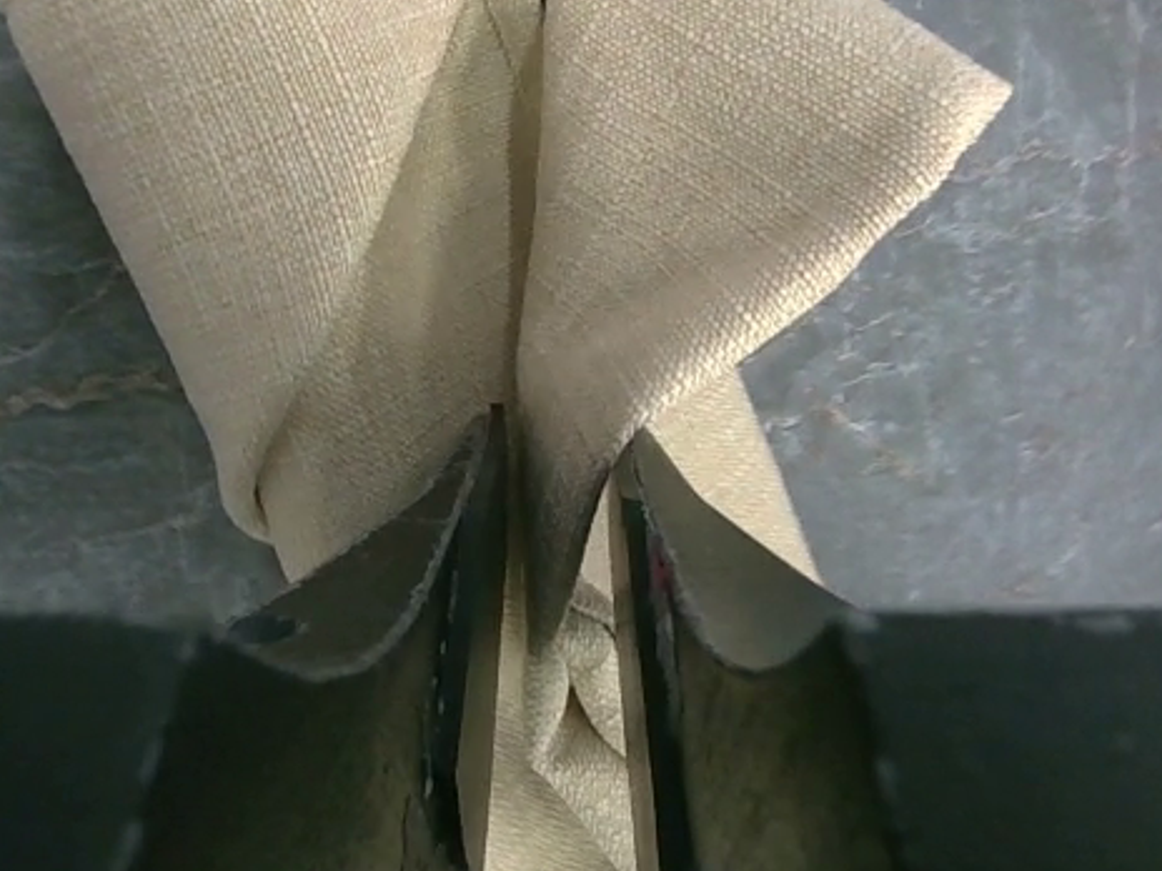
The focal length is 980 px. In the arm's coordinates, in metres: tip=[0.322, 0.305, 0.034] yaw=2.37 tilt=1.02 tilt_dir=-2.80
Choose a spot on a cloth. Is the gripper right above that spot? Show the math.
Cloth: at (459, 108)
Where the gripper would land: (481, 428)
Gap right in the picture ≈ -0.018 m
Gap up in the picture ≈ 0.048 m
Picture right, in the arm's axes = (cos(yaw), sin(yaw)) = (cos(2.37), sin(2.37)) = (-0.717, 0.697)
Picture up, in the arm's axes = (-sin(yaw), cos(yaw)) = (-0.697, -0.717)
Move = gap right · picture right + gap up · picture up = -0.018 · (-0.717, 0.697) + 0.048 · (-0.697, -0.717) = (-0.021, -0.047) m
New position = tip + move = (0.322, 0.305) + (-0.021, -0.047) = (0.301, 0.258) m
Distance to move = √((-0.021)² + (-0.047)²) = 0.051 m
Lined up (within 0.02 m)? 0.051 ≥ 0.02, so no
